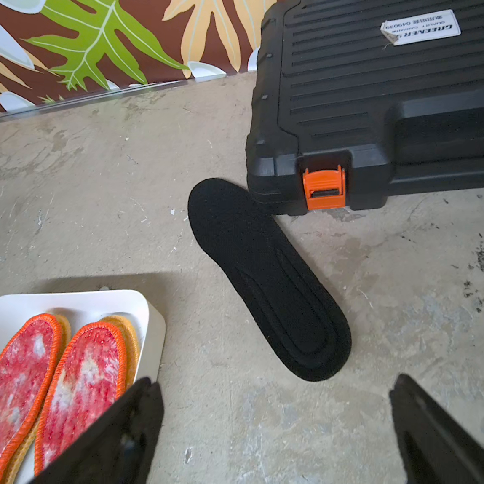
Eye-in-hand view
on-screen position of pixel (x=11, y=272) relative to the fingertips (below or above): Above.
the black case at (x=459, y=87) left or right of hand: Right.
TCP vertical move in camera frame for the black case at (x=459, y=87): Up.
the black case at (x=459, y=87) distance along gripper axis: 19.5 cm.
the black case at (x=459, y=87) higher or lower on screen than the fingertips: Higher.
